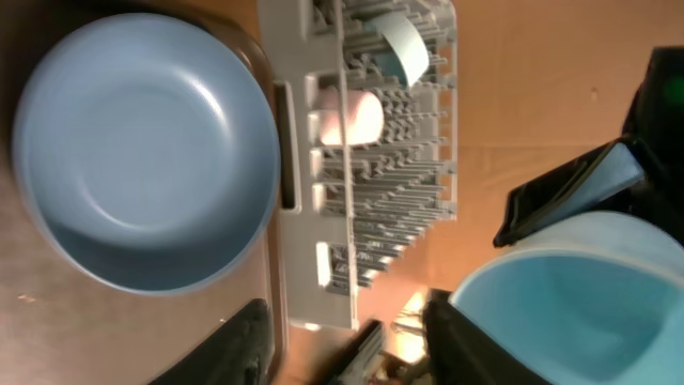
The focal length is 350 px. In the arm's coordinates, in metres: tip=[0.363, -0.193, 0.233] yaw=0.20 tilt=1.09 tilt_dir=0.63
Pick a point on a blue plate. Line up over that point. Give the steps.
Blue plate: pixel (145, 143)
Going straight down, the gripper lands at: (8, 230)
Gap right in the image ≈ 0.086 m
Gap up in the image ≈ 0.058 m
Image right, in the arm's axes = (cos(yaw), sin(yaw)) = (cos(0.20), sin(0.20)) = (0.980, 0.199)
Image up, in the arm's axes = (-sin(yaw), cos(yaw)) = (-0.199, 0.980)
Move = gap right · image right + gap up · image up = 0.086 · (0.980, 0.199) + 0.058 · (-0.199, 0.980) = (0.073, 0.074) m
New position = tip + move = (0.363, -0.193) + (0.073, 0.074) = (0.436, -0.119) m
Length of the move = √(0.073² + 0.074²) = 0.104 m
Lined up already (within 0.02 m)? 0.104 ≥ 0.02, so no
